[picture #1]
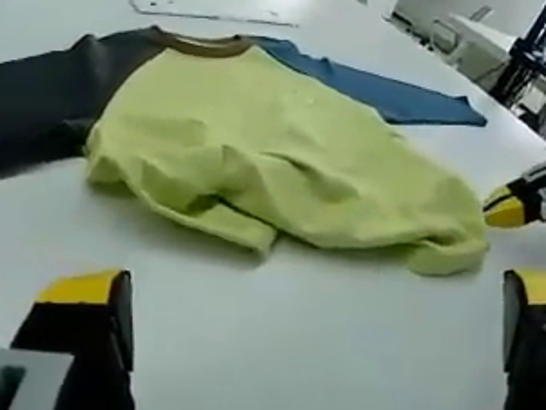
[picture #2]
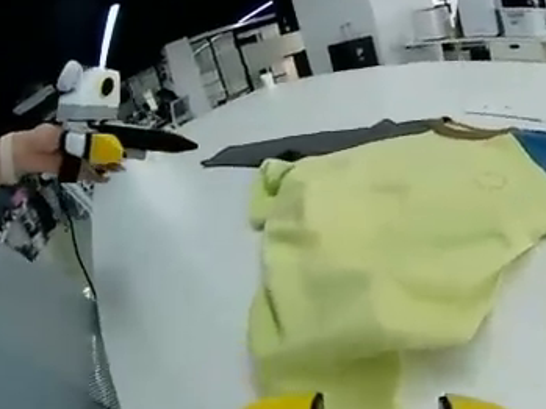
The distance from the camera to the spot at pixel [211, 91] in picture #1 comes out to 35.7 centimetres.
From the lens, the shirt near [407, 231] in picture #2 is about 22.0 centimetres away.
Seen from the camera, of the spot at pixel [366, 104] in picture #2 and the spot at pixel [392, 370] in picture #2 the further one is the spot at pixel [366, 104] in picture #2.
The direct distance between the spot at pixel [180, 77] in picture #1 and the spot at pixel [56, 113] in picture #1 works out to 13.9 centimetres.
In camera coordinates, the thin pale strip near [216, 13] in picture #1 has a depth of 51.0 centimetres.
